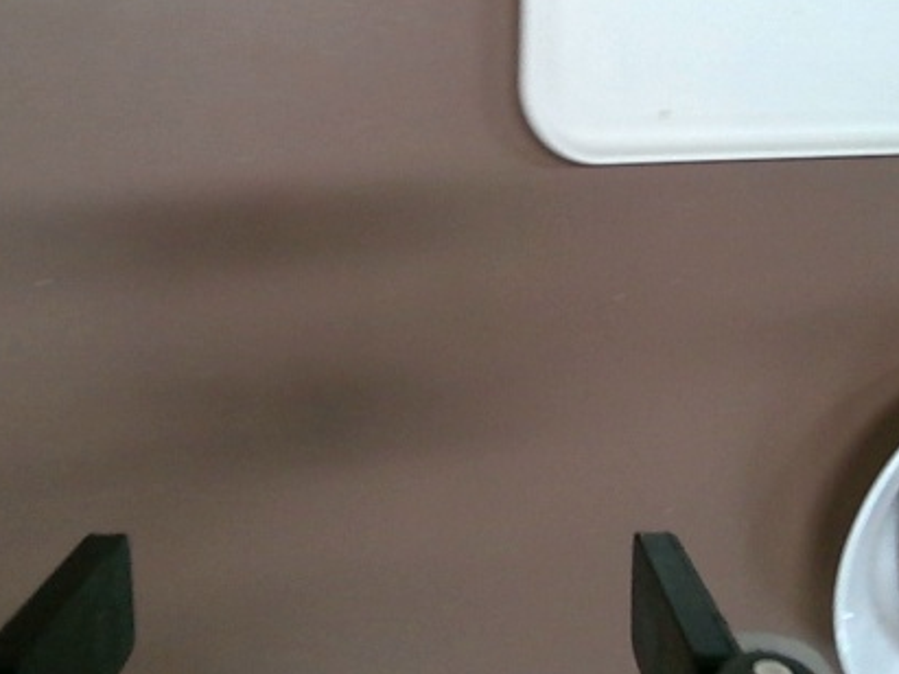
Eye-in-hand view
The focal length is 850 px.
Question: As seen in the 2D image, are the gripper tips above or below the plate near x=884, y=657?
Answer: The gripper tips appear above the plate near x=884, y=657 in the 2D image.

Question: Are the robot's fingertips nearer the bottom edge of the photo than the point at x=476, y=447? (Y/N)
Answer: Y.

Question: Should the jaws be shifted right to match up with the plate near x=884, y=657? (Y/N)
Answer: Y

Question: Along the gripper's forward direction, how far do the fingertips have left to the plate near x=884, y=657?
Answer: Looks like 253 millimeters.

